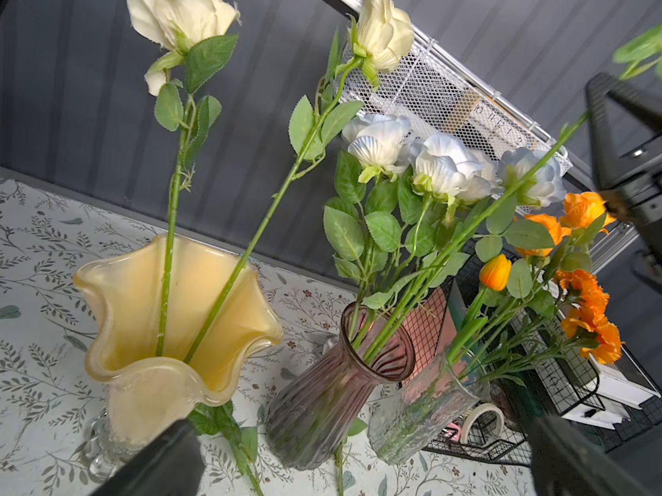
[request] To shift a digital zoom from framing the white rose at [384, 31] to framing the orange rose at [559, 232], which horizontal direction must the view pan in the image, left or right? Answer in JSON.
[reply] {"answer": "right"}
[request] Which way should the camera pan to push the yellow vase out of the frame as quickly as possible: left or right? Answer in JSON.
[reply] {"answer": "right"}
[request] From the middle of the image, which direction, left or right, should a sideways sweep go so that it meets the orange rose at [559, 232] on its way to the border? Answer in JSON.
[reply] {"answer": "right"}
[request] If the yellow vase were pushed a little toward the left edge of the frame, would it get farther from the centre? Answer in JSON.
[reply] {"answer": "yes"}
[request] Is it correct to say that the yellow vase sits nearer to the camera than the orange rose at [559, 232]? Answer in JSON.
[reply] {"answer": "yes"}
